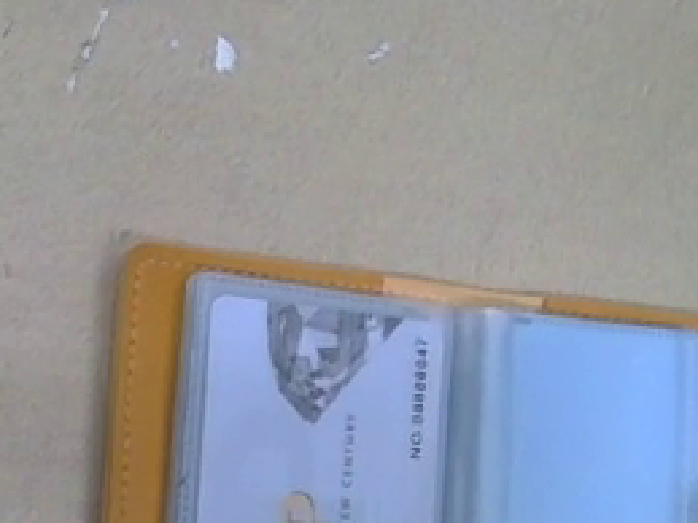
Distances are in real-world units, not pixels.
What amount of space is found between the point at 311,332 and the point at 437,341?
0.030 m

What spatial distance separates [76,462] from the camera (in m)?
0.209

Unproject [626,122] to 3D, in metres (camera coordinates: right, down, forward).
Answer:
(0.062, -0.031, 0.294)

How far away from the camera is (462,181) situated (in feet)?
0.870

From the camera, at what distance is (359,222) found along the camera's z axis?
0.249 meters

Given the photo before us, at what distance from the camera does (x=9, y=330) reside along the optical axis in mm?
205

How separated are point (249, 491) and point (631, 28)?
0.151 m

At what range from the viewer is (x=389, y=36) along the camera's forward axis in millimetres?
259

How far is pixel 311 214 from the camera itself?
24.3 centimetres

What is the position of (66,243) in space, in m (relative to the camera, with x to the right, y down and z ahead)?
(-0.053, -0.003, 0.213)

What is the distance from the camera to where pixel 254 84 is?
0.786 ft

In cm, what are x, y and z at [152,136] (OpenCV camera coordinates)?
(-3.9, -2.4, 22.6)

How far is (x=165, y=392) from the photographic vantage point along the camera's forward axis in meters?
0.213

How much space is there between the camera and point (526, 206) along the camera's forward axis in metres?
0.275

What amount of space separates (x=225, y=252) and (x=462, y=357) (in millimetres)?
55

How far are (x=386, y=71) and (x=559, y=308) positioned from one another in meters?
0.065
